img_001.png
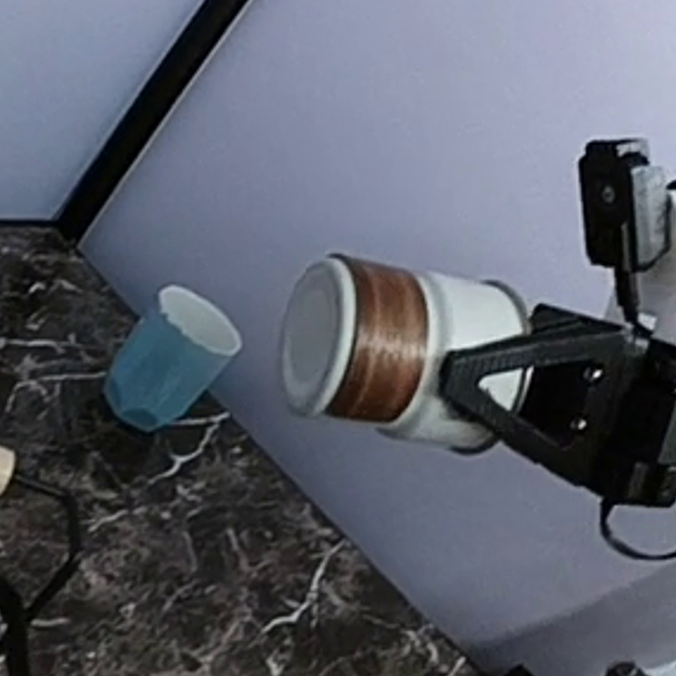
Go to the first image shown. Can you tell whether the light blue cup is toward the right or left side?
Left.
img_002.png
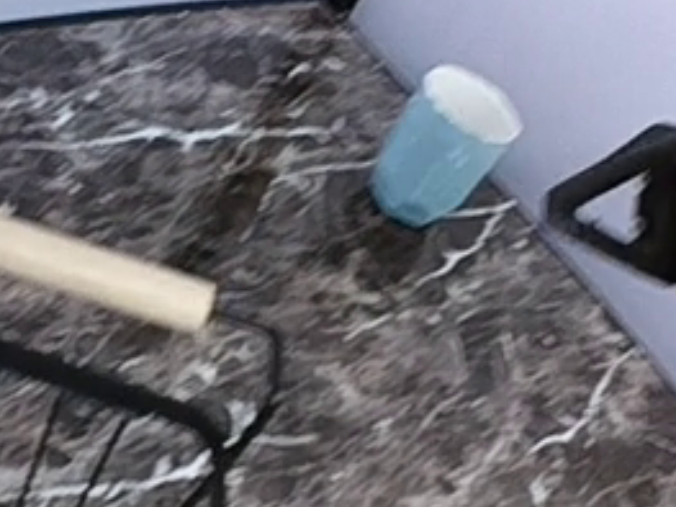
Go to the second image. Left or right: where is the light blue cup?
Right.
